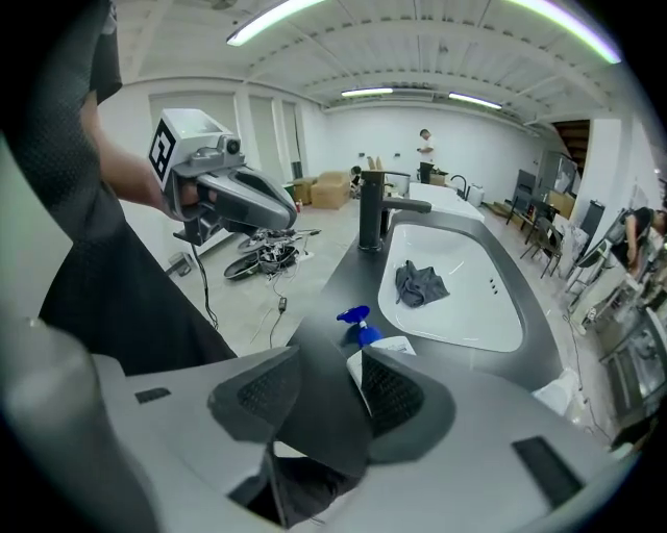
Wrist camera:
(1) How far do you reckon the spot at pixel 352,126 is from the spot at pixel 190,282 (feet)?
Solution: 18.2 ft.
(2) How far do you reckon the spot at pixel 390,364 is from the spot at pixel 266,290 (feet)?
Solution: 4.7 ft.
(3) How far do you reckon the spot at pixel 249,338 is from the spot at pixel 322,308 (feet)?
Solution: 3.4 ft.
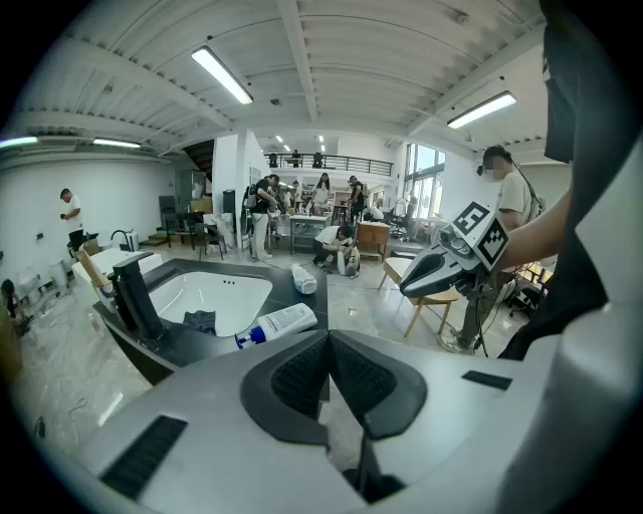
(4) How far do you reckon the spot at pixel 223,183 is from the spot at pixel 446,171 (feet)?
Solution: 19.4 ft.
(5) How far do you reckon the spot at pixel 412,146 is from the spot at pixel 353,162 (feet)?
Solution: 6.4 ft.
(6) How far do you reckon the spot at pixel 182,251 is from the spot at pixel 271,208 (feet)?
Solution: 8.0 ft.
